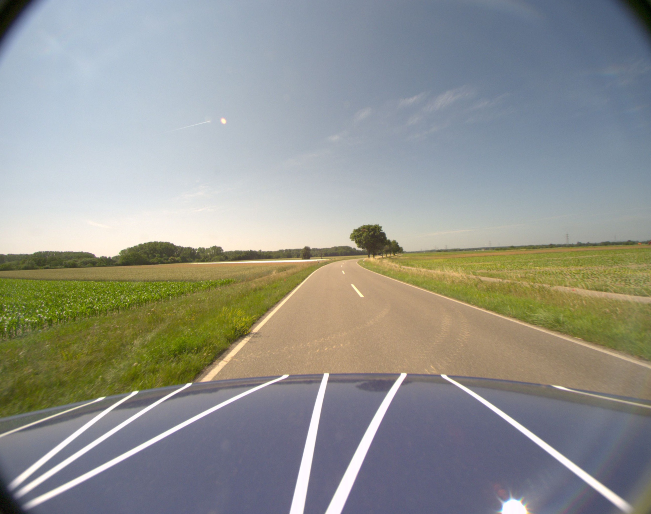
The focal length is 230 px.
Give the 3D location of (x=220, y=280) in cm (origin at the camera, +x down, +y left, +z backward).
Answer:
(193, 993, -2145)

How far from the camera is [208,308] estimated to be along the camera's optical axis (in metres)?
8.02

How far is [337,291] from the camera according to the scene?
1084 cm

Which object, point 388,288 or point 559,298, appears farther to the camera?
point 388,288

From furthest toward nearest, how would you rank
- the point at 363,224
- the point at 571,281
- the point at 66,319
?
the point at 363,224, the point at 571,281, the point at 66,319

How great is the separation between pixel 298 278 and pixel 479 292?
9947mm

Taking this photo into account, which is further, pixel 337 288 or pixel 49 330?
pixel 337 288

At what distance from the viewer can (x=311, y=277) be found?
721 inches

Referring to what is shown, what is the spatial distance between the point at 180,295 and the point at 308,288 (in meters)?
8.41

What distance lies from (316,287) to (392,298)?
4745 mm

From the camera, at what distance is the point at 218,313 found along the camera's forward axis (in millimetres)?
7226

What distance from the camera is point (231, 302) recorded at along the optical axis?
8709mm

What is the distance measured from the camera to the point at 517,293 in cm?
830

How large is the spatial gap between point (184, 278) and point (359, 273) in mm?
19939

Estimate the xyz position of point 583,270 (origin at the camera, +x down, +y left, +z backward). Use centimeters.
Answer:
(114, -2727, -2428)

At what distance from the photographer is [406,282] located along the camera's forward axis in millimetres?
13208

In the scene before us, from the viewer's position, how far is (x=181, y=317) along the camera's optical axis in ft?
23.2

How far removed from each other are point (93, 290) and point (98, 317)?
18.2 m

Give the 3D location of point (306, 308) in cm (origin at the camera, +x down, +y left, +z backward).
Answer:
(160, 66, -755)

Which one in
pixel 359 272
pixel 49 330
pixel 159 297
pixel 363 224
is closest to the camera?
pixel 49 330

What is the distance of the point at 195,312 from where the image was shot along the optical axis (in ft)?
23.8

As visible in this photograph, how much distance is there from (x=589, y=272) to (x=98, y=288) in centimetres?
4708

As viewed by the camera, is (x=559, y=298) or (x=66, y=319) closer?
(x=559, y=298)
